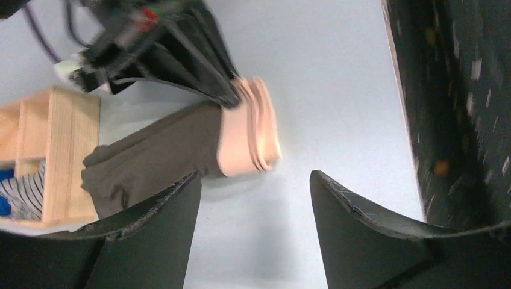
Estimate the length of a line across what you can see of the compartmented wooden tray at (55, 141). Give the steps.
Real span ≈ 15.9 cm
Edge pixels: (49, 88), (49, 226)
Span in the image = 226 - 88 = 138 px
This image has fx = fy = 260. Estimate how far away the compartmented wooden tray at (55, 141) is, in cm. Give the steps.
Depth = focal length × real span / span in the image = 260 × 15.9 / 138 = 30.0 cm
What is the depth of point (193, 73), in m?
0.21
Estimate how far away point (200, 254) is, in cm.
24.4
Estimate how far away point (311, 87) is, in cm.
20.8
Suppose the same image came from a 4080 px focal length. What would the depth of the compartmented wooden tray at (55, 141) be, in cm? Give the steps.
Depth = focal length × real span / span in the image = 4080 × 15.9 / 138 = 470.1 cm
